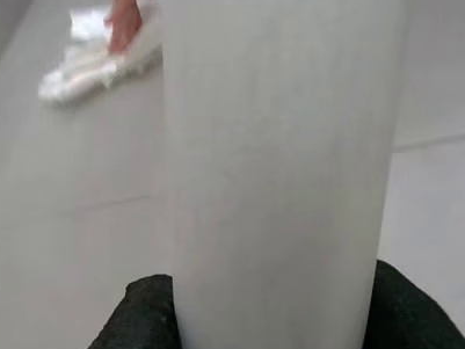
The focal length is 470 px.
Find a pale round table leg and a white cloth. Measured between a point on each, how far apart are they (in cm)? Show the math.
Pale round table leg: pixel (282, 142), depth ≈ 5.9 cm
White cloth: pixel (91, 67), depth ≈ 76.7 cm
Gap across the image ≈ 36.1 cm
Depth gap = 76.7 − 5.9 = 70.8 cm
Distance = √(gap across the image² + depth gap²) = √(36.1² + 70.8²) = 79.5 cm
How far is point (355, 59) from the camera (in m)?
0.059
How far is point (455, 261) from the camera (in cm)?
36.1
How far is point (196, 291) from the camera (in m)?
0.069
